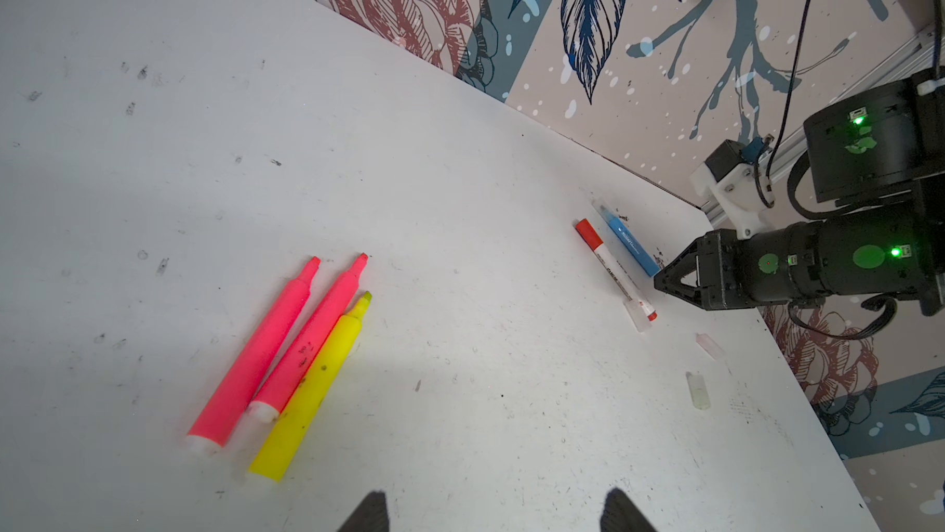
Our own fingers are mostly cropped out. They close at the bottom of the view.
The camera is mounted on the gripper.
Question: Would moving the gripper 28 centimeters in its pointing direction leave it still before the red pen cap @ [583, 226]?
a) Yes
b) No
Answer: a) Yes

Question: How far must the arm move sideways so the gripper is aligned with the yellow highlighter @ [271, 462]?
a) left by 10 centimeters
b) right by 10 centimeters
Answer: a) left by 10 centimeters

Question: Give the lateral move that would center the gripper on the red pen cap @ [583, 226].
a) right by 12 centimeters
b) left by 12 centimeters
Answer: a) right by 12 centimeters

Question: Please estimate how far the yellow highlighter lies ahead of the gripper tips along its pointing axis.
a) 6 centimeters
b) 3 centimeters
c) 2 centimeters
Answer: a) 6 centimeters

